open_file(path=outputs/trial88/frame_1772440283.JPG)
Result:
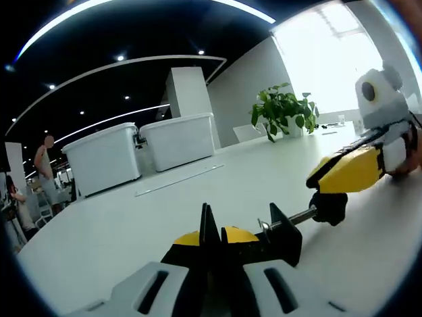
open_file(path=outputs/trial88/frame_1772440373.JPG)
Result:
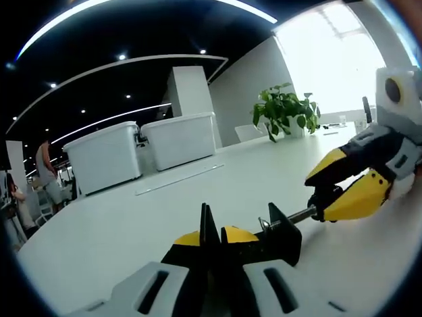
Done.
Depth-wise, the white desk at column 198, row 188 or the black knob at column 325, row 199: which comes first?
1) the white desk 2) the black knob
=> 2)
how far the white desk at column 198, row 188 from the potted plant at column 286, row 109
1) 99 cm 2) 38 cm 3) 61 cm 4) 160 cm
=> 3)
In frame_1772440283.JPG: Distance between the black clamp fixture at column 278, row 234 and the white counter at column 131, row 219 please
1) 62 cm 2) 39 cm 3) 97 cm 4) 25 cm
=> 4)
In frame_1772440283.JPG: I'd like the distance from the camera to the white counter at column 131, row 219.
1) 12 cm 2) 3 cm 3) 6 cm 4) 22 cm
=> 4)
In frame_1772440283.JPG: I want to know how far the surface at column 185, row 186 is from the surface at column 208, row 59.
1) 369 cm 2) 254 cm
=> 1)
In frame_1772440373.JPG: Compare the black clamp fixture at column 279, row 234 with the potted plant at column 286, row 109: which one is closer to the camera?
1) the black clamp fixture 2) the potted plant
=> 1)
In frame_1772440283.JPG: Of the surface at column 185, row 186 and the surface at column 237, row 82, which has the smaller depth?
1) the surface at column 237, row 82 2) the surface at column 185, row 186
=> 2)
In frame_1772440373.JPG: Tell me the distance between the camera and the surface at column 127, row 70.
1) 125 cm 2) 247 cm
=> 2)
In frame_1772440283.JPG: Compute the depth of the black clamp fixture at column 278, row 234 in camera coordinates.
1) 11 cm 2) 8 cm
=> 2)
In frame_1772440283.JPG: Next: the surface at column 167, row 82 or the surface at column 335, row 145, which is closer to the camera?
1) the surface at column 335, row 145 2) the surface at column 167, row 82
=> 1)
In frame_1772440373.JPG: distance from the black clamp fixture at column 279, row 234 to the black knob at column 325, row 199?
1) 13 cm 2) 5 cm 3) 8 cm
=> 2)
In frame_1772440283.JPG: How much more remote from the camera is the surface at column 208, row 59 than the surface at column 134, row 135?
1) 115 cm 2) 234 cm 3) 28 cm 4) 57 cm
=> 2)
